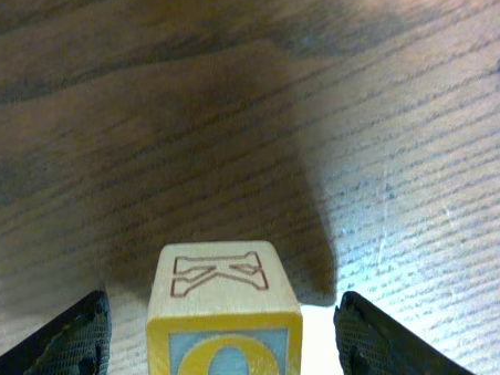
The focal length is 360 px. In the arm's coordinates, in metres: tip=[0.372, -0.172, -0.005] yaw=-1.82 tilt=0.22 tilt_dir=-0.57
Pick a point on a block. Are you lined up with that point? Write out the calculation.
Block: at (224, 321)
Spot straight below the gripper: (216, 304)
Error right in the picture ≈ -0.001 m
Error up in the picture ≈ 0.015 m (measured parallel to the ground, though from here the point appears below the landing spot)
Picture right, in the arm's axes = (cos(yaw), sin(yaw)) = (cos(-1.82), sin(-1.82)) = (-0.247, -0.969)
Picture up, in the arm's axes = (-sin(yaw), cos(yaw)) = (0.969, -0.247)
Move = error right × picture right + error up × picture up = -0.001 × (-0.247, -0.969) + 0.015 × (0.969, -0.247) = (0.015, -0.003) m
Target = tip + move = (0.372, -0.172) + (0.015, -0.003) = (0.387, -0.175) m
Distance to move = √(0.015² + (-0.003)²) = 0.015 m
Lined up (within 0.02 m)? 0.015 < 0.02, so yes
